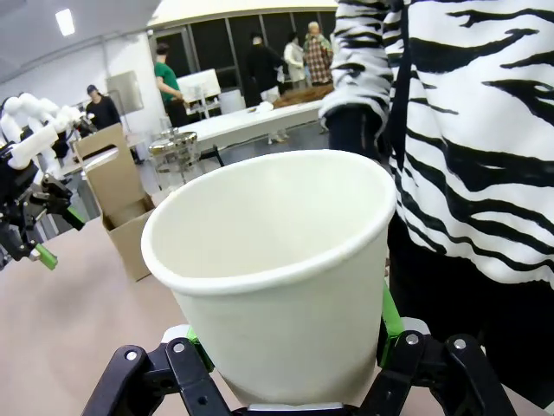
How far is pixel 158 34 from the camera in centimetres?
517.9

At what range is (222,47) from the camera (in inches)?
232.77

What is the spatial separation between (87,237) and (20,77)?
6.011 metres

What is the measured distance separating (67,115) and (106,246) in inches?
65.50

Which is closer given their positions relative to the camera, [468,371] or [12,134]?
[468,371]

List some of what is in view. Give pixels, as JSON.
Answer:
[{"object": "cup", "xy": [277, 250]}]

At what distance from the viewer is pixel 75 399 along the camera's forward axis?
0.252 m

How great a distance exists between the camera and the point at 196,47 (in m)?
5.650

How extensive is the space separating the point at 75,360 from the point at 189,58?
6.480 metres

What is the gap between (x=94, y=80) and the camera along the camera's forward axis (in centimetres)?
485.9

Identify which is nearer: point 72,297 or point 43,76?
point 72,297

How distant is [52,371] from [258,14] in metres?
7.331

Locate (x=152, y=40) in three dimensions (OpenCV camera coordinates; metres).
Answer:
(-2.435, -3.409, 5.184)

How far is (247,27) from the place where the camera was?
19.789 ft

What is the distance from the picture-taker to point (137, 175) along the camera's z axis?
1.620ft

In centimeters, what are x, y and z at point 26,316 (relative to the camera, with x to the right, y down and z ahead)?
(-43.0, 17.4, 39.6)

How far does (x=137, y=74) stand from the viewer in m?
5.278

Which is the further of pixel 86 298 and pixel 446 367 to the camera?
pixel 86 298
